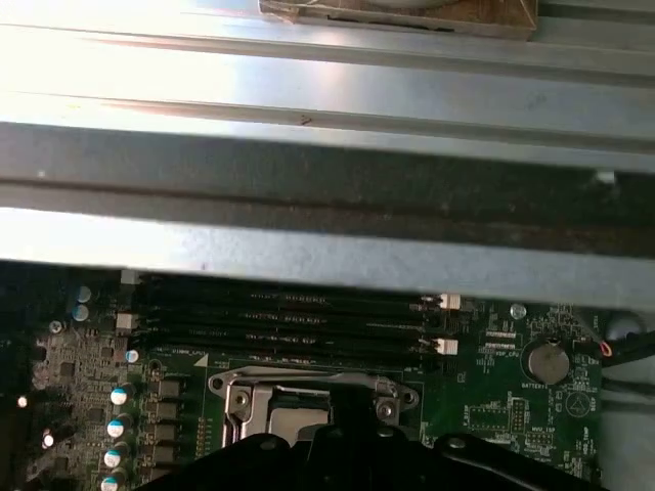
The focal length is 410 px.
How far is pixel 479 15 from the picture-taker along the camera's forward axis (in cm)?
22.8

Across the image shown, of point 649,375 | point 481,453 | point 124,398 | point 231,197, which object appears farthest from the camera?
point 649,375

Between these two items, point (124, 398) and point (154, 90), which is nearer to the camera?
point (124, 398)

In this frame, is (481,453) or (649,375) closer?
(481,453)

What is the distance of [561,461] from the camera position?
19.8cm

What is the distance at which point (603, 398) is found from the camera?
0.215m

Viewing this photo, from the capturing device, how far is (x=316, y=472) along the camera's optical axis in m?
0.090

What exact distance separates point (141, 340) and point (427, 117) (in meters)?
0.192

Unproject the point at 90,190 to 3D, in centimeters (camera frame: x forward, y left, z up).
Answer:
(5.4, 3.1, 0.8)

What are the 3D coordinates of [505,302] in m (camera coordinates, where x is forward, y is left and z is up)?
(0.203, -0.090, -0.026)

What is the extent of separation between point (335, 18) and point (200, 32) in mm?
79

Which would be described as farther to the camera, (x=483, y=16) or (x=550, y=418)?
(x=483, y=16)

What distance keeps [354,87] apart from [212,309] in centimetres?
14.7

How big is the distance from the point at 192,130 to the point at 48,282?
109mm

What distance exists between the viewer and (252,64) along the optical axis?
9.21 inches

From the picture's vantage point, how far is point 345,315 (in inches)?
7.88

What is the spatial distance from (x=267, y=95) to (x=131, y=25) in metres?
0.091

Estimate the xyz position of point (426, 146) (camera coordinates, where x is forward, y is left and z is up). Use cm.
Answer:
(23.1, -5.8, 5.9)

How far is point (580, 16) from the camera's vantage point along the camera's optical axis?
0.781ft

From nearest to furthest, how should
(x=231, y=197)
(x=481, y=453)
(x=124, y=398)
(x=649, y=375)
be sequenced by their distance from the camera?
(x=231, y=197)
(x=481, y=453)
(x=124, y=398)
(x=649, y=375)

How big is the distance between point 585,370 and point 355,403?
0.135m

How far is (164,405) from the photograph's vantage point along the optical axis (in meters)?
0.191

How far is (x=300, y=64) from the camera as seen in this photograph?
9.22 inches
